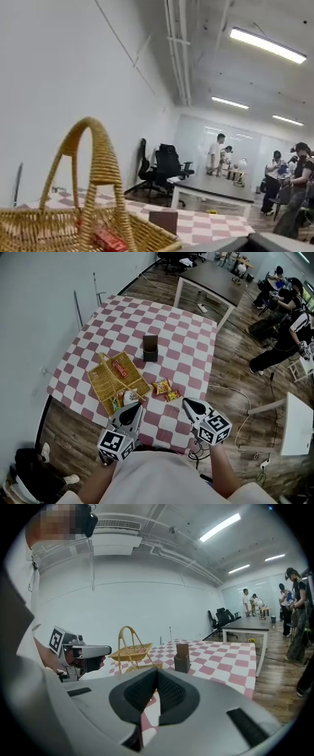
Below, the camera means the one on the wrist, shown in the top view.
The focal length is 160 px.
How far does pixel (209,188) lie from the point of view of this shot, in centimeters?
151.8 cm

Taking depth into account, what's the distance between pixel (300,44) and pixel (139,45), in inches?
111.1 in

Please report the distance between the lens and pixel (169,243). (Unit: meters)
0.186 m

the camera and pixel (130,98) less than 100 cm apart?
nope

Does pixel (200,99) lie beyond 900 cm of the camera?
nope

